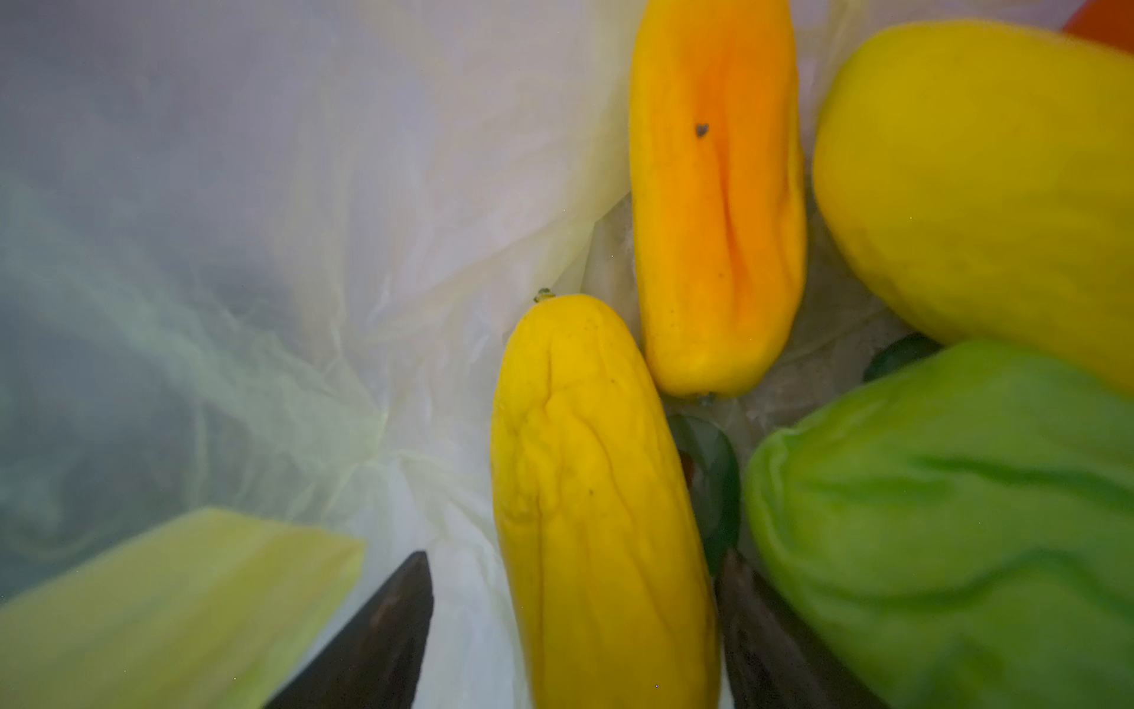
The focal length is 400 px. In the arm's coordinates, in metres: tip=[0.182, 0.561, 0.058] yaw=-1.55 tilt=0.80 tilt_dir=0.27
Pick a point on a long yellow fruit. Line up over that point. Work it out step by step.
Long yellow fruit: pixel (600, 540)
Spot straight below the gripper: (565, 572)
Gap right in the picture ≈ 0.010 m
Gap up in the picture ≈ 0.008 m
Picture right, in the arm's axes = (cos(yaw), sin(yaw)) = (cos(-1.55), sin(-1.55)) = (0.021, -1.000)
Picture up, in the arm's axes = (-sin(yaw), cos(yaw)) = (1.000, 0.021)
Move = gap right × picture right + gap up × picture up = 0.010 × (0.021, -1.000) + 0.008 × (1.000, 0.021) = (0.008, -0.010) m
Target = tip + move = (0.182, 0.561) + (0.008, -0.010) = (0.190, 0.551) m
Length of the move = √(0.008² + (-0.010)²) = 0.013 m
Lined up to begin with (within 0.02 m)? 0.013 < 0.02, so yes
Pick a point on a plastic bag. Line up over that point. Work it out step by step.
Plastic bag: pixel (301, 190)
Spot straight below the gripper: (565, 572)
Gap right in the picture ≈ -0.147 m
Gap up in the picture ≈ 0.150 m
Picture right, in the arm's axes = (cos(yaw), sin(yaw)) = (cos(-1.55), sin(-1.55)) = (0.021, -1.000)
Picture up, in the arm's axes = (-sin(yaw), cos(yaw)) = (1.000, 0.021)
Move = gap right × picture right + gap up × picture up = -0.147 × (0.021, -1.000) + 0.150 × (1.000, 0.021) = (0.147, 0.150) m
Target = tip + move = (0.182, 0.561) + (0.147, 0.150) = (0.329, 0.711) m
Length of the move = √(0.147² + 0.150²) = 0.210 m
Lined up to begin with (within 0.02 m)? 0.210 ≥ 0.02, so no
